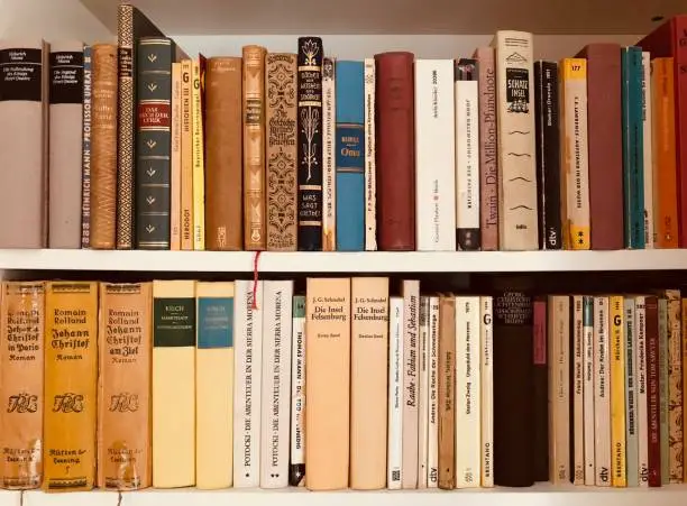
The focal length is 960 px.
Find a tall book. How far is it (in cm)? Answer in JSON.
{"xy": [516, 143], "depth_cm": 90.2}
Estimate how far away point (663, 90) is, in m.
0.916
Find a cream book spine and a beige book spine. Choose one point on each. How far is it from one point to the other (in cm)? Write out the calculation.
Cream book spine: pixel (247, 383), depth ~ 90.9 cm
Beige book spine: pixel (368, 383), depth ~ 90.4 cm
Offset in the image plane ~ 11.5 cm
Depth offset = 90.9 - 90.4 = 0.5 cm
Distance = sqrt(offset in the image plane**2 + depth offset**2) = sqrt(11.5**2 + 0.5**2) = 11.5 cm
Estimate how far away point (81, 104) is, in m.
0.899
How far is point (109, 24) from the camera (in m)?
1.095
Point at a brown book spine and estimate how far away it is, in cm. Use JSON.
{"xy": [103, 147], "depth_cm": 89.5}
